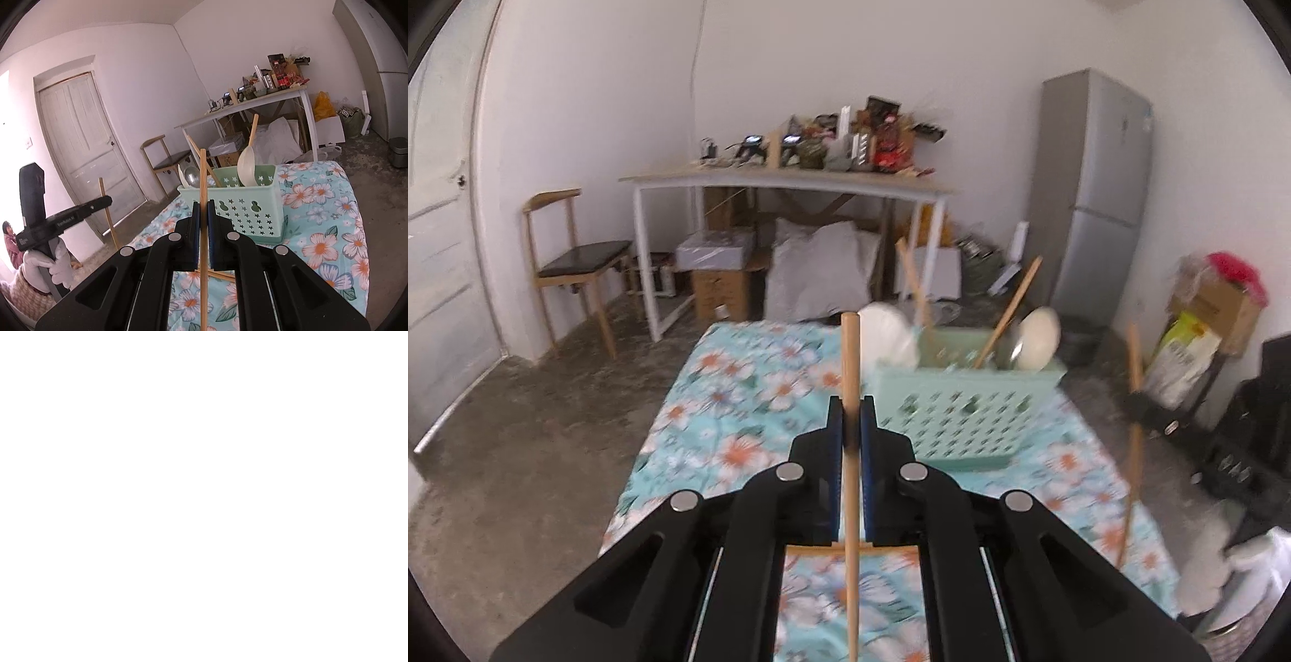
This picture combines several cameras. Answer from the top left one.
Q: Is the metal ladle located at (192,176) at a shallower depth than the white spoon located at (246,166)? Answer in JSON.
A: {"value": false}
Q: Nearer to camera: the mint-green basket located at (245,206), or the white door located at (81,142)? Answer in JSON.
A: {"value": "mint-green basket"}
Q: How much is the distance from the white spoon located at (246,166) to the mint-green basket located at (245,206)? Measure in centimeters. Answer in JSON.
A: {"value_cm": 6.9}
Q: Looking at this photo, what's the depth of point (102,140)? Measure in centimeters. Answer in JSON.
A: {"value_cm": 159.7}
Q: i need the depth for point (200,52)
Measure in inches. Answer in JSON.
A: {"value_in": 85.5}
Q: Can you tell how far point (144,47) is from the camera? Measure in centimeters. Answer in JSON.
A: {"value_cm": 173.2}
